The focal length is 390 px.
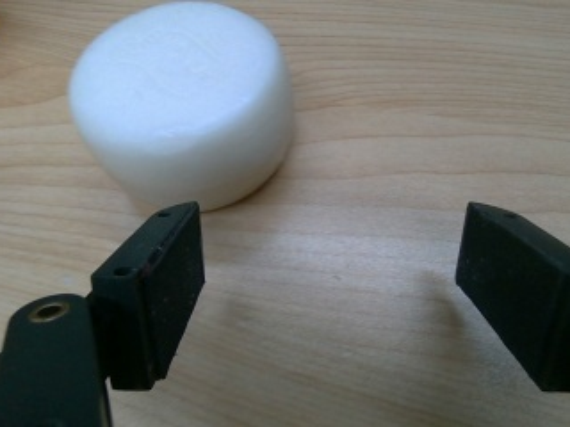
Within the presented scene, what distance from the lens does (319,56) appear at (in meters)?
0.161

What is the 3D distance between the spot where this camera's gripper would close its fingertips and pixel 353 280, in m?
0.016

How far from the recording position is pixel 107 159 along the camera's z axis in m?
0.108

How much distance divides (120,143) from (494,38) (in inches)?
6.00

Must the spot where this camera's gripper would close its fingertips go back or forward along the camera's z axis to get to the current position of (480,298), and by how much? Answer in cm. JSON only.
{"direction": "back", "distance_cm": 2.8}

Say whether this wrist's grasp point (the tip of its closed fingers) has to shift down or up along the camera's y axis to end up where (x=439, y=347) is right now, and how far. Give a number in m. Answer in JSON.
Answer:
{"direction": "down", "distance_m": 0.030}

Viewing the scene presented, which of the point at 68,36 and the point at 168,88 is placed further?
the point at 68,36

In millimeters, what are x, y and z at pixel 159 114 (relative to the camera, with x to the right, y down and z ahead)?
(-33, -26, 102)

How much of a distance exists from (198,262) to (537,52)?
6.17 inches

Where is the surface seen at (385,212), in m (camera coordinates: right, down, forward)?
(0.033, 0.000, 0.124)

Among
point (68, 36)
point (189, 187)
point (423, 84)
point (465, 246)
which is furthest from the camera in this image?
point (68, 36)

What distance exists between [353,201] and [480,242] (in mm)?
49

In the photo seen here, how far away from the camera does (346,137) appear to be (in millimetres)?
139

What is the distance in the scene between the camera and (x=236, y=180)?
113mm

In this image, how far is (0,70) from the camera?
17.3 centimetres

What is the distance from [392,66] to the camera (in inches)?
6.09

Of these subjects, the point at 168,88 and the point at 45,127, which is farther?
the point at 45,127

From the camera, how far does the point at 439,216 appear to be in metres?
0.122

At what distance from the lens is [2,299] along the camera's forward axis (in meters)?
0.121

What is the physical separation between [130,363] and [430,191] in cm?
10.1

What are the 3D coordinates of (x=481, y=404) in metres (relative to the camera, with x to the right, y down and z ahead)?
(0.050, 0.049, 0.097)

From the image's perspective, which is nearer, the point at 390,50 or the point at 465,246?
the point at 465,246

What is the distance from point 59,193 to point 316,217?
91 millimetres

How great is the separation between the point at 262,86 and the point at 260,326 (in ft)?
0.220

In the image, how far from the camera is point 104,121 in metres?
0.104

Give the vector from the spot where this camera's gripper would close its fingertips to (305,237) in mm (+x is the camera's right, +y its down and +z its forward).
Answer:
(-6, 1, 10)

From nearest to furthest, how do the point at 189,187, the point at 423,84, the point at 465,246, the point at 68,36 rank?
the point at 465,246, the point at 189,187, the point at 423,84, the point at 68,36
